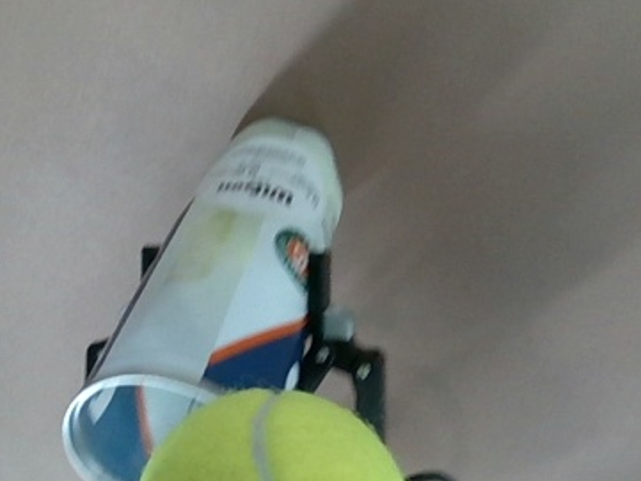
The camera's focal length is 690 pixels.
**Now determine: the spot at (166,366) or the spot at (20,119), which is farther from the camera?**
The spot at (20,119) is further.

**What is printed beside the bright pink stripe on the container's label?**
The stripe is orange, beside a dark blue area.

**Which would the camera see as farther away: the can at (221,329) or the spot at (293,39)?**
The spot at (293,39) is further.

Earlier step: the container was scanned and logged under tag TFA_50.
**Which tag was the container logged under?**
It was logged under tag TFA_50.

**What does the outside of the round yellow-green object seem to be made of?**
It seems to be covered in fuzzy felt.

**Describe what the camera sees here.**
A tennis ball is close to the camera at the bottom of the view, next to the open end of a clear, labelled tube lying at an angle. Black gripper parts sit on either side of the tube. Behind them is a plain beige-grey surface with a broad shadow on the right.

